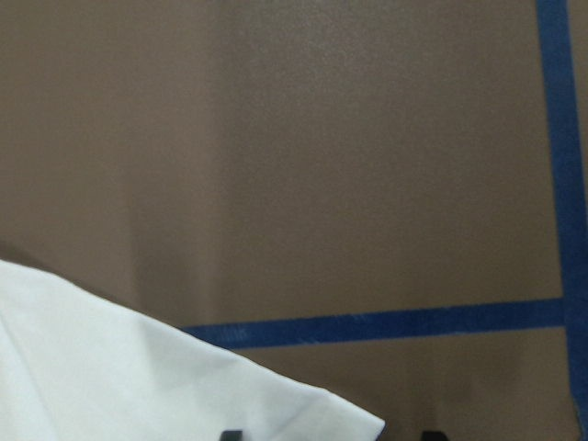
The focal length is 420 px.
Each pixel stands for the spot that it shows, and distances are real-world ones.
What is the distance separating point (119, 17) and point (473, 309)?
16.8 cm

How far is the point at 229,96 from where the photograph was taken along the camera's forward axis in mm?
156

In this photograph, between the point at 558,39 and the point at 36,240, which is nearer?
the point at 558,39

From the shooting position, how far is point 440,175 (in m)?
0.148

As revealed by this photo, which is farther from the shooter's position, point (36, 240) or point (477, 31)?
point (36, 240)

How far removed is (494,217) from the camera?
5.78 inches

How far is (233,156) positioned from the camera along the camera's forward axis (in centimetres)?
15.6

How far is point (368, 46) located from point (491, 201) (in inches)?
2.72

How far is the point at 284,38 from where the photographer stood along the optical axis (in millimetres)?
153

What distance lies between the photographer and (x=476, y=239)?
0.148m

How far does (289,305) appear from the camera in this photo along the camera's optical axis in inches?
6.13

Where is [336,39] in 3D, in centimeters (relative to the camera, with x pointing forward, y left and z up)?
(15.1, -1.5, 6.4)

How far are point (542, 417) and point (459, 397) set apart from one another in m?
0.029

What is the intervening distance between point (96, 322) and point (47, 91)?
9.1cm

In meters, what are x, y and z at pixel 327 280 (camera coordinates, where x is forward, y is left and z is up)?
(0.154, -0.012, -0.022)

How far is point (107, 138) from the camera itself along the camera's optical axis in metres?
0.162

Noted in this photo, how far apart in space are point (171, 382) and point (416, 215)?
110mm

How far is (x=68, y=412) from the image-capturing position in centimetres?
16.5

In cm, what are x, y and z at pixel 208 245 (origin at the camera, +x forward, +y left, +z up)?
(15.8, 3.2, -1.0)

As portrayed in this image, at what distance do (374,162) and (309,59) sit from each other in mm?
44
